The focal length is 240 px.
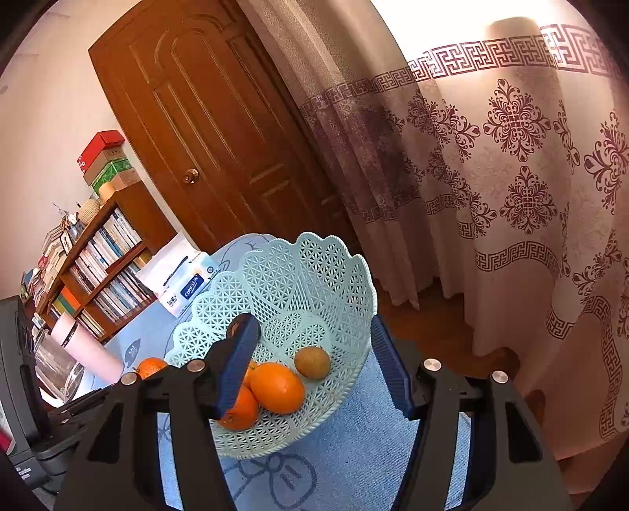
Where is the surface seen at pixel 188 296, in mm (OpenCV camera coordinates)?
(-217, 68, 384)

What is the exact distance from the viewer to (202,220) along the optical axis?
1.122 metres

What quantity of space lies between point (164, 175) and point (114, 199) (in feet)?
0.968

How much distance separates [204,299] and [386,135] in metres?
0.653

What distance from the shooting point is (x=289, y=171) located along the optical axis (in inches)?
42.39

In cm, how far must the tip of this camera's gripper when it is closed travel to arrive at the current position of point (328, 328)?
9.1

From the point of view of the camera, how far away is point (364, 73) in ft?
1.705

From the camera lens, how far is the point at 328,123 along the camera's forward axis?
2.107ft

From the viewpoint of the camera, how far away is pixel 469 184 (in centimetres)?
35.7

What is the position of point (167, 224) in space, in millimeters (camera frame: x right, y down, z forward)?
(-732, -168, 1066)

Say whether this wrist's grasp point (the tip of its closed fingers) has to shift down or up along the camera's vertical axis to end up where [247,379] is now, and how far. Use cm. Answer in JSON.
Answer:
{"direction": "down", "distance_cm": 6.1}

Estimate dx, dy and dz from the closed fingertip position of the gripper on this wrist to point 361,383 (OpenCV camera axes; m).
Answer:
(0.035, 0.057, 0.030)

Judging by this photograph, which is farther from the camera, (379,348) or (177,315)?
(177,315)

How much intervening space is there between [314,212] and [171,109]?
0.887 m

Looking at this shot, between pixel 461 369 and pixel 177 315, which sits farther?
pixel 461 369

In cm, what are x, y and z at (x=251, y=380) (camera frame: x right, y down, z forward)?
(-4.7, 9.4, 16.5)

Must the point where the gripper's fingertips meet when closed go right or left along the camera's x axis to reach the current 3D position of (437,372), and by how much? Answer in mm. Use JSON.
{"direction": "right", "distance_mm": 43}

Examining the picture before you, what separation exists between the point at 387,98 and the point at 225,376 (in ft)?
2.255

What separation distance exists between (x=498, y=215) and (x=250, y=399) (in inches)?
18.73

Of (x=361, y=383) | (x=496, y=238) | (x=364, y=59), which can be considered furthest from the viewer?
(x=364, y=59)

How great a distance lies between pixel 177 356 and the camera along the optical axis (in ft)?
0.686

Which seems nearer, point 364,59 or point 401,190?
point 364,59

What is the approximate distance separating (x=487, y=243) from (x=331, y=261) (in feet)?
1.235

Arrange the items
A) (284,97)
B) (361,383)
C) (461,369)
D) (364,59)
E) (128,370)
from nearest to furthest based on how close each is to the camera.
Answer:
(361,383), (128,370), (364,59), (461,369), (284,97)

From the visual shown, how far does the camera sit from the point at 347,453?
0.392ft

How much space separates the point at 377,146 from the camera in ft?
2.089

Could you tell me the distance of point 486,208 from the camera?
0.352 meters
